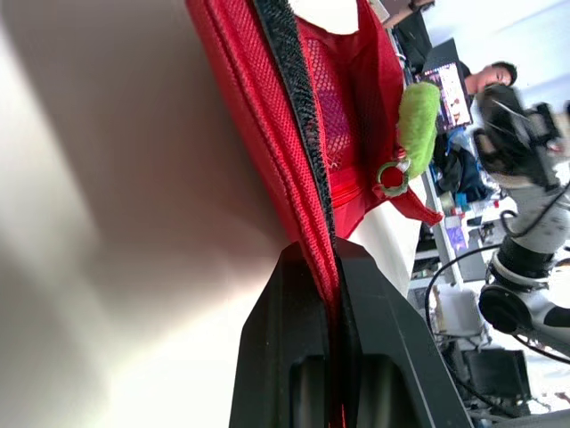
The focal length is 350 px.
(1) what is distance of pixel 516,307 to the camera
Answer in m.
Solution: 0.414 m
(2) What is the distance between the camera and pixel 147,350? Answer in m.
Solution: 0.098 m
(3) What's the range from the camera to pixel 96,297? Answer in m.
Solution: 0.090 m
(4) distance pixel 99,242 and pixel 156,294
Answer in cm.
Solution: 2.3 cm
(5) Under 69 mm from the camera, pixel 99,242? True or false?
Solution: false
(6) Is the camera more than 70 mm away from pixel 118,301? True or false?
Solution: true
